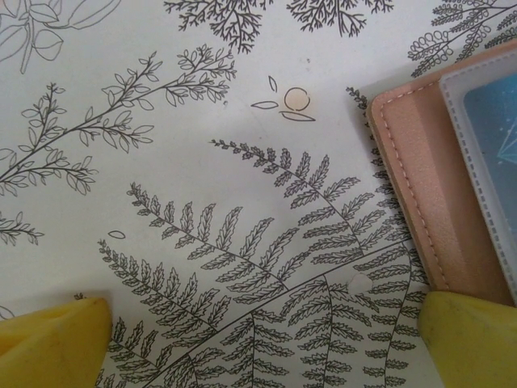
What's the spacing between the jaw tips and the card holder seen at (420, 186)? 2.2 inches
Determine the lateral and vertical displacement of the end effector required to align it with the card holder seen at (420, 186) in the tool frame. 1.7 inches to the right / 1.4 inches up
